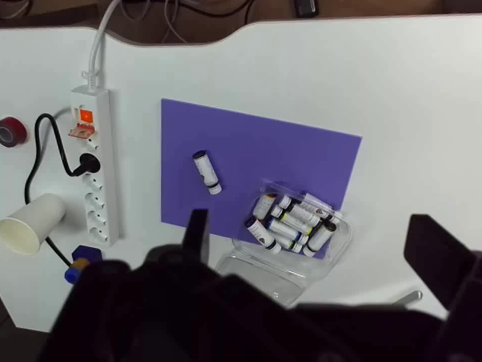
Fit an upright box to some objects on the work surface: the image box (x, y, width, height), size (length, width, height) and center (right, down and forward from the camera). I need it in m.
white power strip: [71, 85, 48, 162]; [0.329, 0.059, 0.039]; [-0.266, -0.018, 0.693] m

